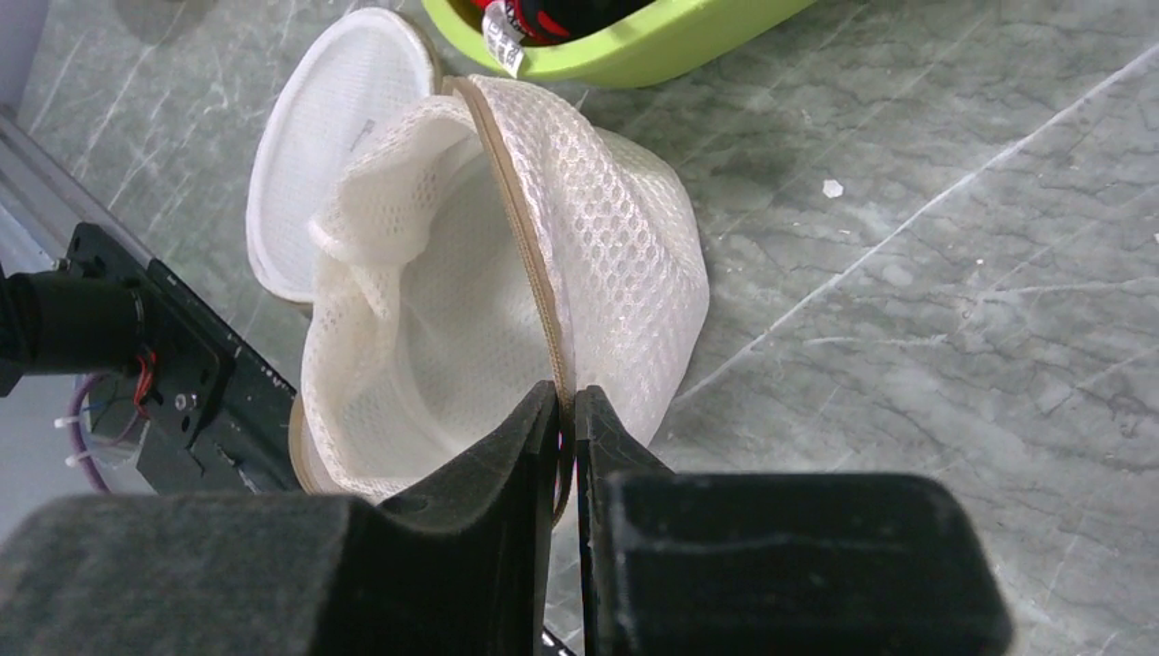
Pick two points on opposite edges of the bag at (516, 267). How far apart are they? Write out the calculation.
Physical size ≈ 13.4 cm
Edges: (313, 311), (696, 229)
Size in the image = sqrt((696 - 313)^2 + (311 - 229)^2) = 392 px
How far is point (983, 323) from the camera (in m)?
0.20
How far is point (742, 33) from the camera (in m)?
0.21
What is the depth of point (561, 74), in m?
0.18
